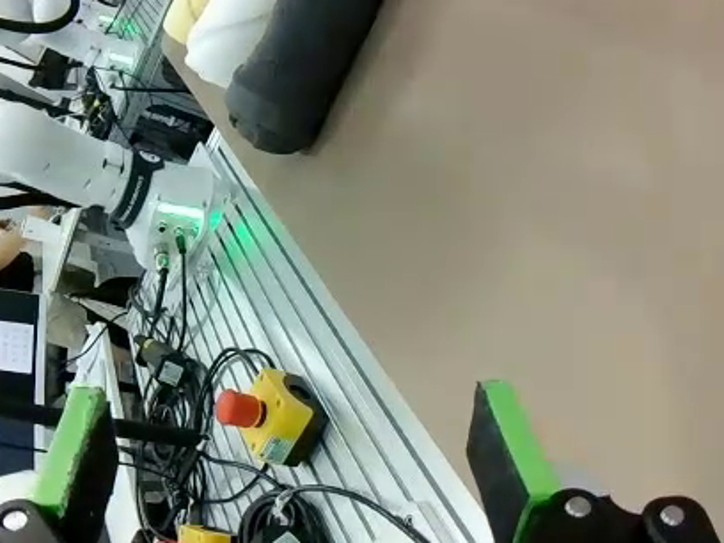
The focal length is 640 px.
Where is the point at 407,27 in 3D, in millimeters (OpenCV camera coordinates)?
(36, -179, 451)

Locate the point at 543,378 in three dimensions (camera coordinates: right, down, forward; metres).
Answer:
(0.087, 0.051, 0.296)

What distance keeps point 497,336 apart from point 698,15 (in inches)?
7.46

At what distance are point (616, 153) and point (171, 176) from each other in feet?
2.779

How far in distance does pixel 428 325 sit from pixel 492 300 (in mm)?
47

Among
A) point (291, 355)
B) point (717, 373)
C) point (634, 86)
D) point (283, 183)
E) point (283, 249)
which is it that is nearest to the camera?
point (717, 373)

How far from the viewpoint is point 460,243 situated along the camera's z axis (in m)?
0.361

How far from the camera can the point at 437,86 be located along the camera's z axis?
408 millimetres

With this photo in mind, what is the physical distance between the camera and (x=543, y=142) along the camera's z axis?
1.074 ft

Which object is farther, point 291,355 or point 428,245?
point 291,355

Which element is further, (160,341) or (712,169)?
(160,341)

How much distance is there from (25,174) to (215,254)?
31.5cm

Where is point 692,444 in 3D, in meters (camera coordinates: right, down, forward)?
(0.134, 0.070, 0.229)

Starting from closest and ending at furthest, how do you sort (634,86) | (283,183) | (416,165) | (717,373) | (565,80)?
(717,373), (634,86), (565,80), (416,165), (283,183)

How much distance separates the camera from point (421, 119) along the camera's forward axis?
41.5cm

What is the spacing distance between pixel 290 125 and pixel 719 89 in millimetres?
325

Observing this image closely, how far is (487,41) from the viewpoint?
14.93 inches

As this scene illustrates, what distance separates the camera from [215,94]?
0.742m

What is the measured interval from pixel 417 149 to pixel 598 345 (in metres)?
0.190

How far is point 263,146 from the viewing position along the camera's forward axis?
1.647ft

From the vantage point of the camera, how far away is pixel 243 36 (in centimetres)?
59.9

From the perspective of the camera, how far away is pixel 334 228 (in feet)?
1.541

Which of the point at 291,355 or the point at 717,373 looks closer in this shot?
the point at 717,373
